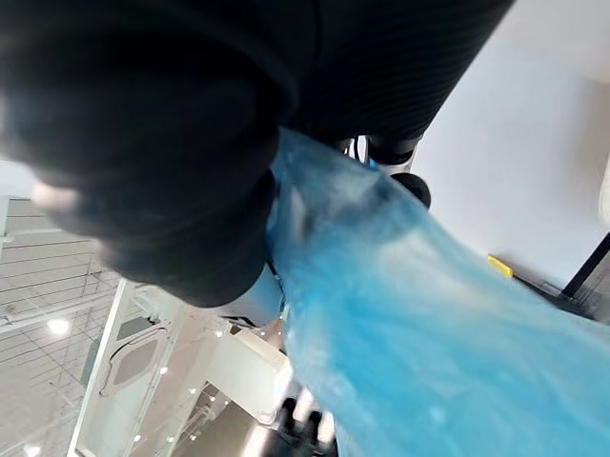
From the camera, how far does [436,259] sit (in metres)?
0.10

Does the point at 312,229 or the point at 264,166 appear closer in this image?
the point at 264,166

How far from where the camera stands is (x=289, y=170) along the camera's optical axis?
9.5cm

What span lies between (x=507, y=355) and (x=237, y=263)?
8.7 cm

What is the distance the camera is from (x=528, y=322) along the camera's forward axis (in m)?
0.09

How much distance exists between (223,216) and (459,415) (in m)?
0.09

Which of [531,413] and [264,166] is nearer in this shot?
[264,166]

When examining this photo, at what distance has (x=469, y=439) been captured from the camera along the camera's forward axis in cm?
8.6

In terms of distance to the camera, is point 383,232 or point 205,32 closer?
point 205,32

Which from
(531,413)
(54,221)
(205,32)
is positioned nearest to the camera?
(205,32)

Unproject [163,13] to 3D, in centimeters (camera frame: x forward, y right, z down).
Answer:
(3.6, -1.7, -2.8)

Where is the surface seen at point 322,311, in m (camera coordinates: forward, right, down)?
(0.098, 0.009, 0.025)

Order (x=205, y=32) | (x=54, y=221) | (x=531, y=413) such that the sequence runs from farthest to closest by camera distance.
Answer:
(x=531, y=413), (x=54, y=221), (x=205, y=32)

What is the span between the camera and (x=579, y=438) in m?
0.08

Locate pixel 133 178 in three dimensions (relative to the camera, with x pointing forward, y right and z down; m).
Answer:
(0.048, -0.028, -0.010)

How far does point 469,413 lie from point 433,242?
0.05 meters

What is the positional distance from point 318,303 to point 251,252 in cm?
3.1

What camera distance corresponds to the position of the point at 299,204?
101mm

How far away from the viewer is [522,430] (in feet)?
0.27

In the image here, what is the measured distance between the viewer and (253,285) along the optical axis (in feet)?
0.32

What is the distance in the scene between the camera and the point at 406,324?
0.306 ft

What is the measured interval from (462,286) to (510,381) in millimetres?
30
